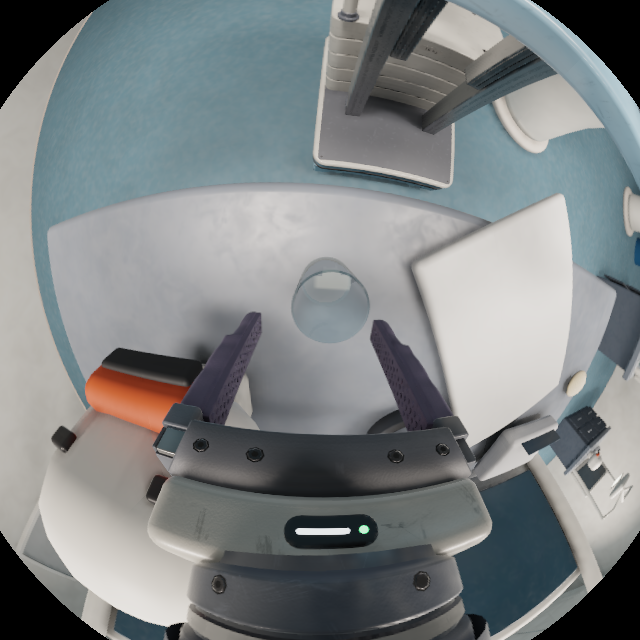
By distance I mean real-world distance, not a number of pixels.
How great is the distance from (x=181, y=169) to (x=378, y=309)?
3.867 feet

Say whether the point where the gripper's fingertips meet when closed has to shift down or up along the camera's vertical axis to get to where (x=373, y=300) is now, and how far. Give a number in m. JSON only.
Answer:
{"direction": "up", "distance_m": 0.029}

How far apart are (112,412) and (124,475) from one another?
5.8 centimetres

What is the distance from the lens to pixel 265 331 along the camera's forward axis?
0.299 meters

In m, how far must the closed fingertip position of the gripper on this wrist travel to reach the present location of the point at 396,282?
0.153

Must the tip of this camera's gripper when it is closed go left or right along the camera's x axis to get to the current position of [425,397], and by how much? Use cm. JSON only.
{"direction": "right", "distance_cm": 4.7}

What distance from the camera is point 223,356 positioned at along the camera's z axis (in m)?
0.106

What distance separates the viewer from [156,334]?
0.299 metres

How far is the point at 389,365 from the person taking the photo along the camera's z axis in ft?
0.412

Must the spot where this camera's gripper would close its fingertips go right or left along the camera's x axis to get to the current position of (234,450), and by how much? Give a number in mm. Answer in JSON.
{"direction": "left", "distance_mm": 20}

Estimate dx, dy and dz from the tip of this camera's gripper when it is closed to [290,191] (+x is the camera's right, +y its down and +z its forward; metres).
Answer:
(-0.031, -0.148, 0.061)

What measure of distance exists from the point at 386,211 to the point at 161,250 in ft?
0.951

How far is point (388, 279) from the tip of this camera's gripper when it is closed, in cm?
14.7

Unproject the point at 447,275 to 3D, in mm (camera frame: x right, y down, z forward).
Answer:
(153, -54, 246)

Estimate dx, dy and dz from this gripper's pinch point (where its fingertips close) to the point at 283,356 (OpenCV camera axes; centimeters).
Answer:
(-4.9, 4.6, 14.7)

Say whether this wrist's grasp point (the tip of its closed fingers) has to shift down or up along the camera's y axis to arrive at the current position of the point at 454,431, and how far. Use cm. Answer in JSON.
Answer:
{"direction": "down", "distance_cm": 3.7}

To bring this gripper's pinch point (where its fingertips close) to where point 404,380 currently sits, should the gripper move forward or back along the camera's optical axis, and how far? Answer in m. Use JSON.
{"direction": "back", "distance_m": 0.065}

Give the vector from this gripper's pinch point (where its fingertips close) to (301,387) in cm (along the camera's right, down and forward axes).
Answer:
(-2.6, 9.8, 17.1)

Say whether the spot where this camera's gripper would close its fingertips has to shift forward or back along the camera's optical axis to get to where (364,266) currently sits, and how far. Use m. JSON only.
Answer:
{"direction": "forward", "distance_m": 0.098}

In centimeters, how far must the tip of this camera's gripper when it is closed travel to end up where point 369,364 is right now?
18.2
